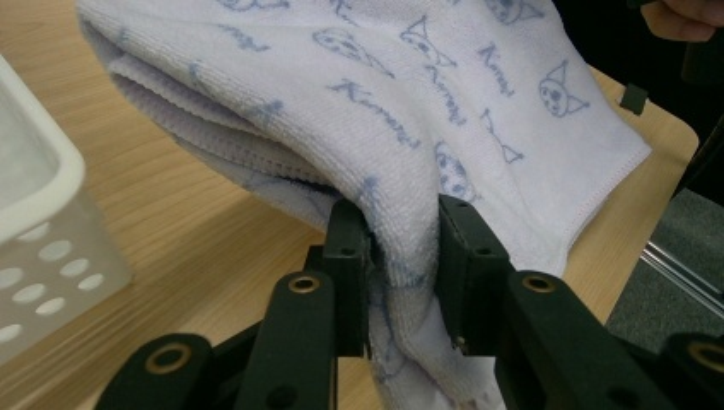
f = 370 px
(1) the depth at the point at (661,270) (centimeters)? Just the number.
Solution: 124.5
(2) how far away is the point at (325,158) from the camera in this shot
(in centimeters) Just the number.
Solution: 8.2
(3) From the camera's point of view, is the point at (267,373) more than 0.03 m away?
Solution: yes
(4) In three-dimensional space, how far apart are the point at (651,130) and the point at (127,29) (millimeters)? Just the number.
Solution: 417
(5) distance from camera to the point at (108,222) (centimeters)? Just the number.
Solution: 19.2
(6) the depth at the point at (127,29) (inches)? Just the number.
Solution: 3.4
